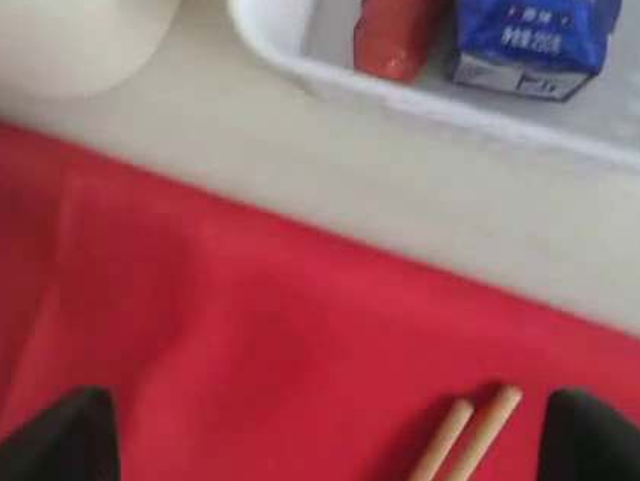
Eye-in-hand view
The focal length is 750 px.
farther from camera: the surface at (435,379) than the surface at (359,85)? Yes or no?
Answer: Yes.
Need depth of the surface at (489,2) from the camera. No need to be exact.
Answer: 229 millimeters.
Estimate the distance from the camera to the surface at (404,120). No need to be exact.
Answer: 270 millimeters.
